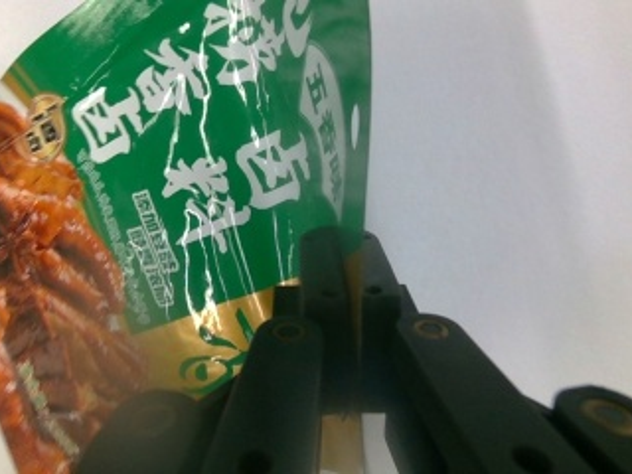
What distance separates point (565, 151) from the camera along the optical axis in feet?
0.511

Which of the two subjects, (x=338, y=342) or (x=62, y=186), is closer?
(x=338, y=342)

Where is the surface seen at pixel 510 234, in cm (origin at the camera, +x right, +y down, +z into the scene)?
(7.0, -0.1, 15.8)

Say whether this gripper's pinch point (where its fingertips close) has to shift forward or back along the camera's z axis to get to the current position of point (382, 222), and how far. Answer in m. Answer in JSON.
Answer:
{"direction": "forward", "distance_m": 0.047}

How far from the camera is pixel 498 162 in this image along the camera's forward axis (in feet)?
0.515

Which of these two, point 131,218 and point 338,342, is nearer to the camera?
point 338,342

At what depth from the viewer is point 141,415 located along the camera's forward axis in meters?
0.055

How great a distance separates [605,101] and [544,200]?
4.0cm

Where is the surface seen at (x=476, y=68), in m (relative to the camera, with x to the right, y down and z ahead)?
(0.057, -0.060, 0.155)

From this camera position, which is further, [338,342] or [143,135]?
[143,135]

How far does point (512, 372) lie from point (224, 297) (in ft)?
0.366

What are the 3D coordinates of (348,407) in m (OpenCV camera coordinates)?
(0.006, 0.031, 0.079)

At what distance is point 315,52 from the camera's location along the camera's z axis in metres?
0.144

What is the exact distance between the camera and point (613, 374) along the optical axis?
0.523 feet

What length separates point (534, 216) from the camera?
0.517ft

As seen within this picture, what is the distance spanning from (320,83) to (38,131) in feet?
0.376

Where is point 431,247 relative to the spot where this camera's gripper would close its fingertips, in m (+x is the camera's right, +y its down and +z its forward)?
(0.038, -0.002, 0.047)

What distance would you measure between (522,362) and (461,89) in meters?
0.102

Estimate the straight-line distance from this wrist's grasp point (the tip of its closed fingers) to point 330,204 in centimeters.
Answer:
2.9

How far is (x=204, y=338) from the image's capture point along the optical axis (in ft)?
0.548

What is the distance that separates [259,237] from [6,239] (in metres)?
0.102

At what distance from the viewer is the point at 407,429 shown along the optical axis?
0.232ft

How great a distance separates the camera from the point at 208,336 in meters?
0.167

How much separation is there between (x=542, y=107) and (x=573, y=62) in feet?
0.061

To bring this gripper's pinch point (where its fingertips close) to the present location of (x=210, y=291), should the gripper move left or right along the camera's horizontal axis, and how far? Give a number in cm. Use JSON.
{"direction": "left", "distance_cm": 4.6}
